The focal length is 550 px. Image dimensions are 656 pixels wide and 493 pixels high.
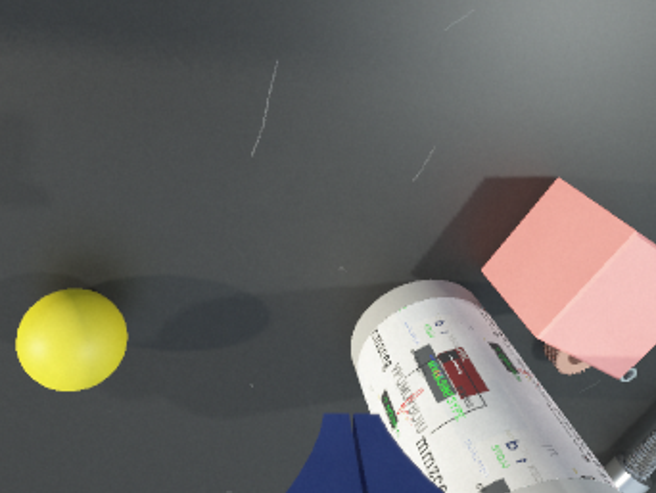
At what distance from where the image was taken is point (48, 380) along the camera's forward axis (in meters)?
0.200

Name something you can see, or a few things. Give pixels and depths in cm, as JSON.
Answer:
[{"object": "bottle", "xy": [492, 430], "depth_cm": 18.2}, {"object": "block", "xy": [591, 281], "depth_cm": 20.8}, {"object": "ball", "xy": [71, 340], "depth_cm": 19.7}]

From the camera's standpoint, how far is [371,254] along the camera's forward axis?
0.810 ft

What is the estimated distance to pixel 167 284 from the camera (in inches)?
9.23

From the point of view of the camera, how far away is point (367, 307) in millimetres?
261

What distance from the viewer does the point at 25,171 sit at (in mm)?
200

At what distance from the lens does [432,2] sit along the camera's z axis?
0.200 meters
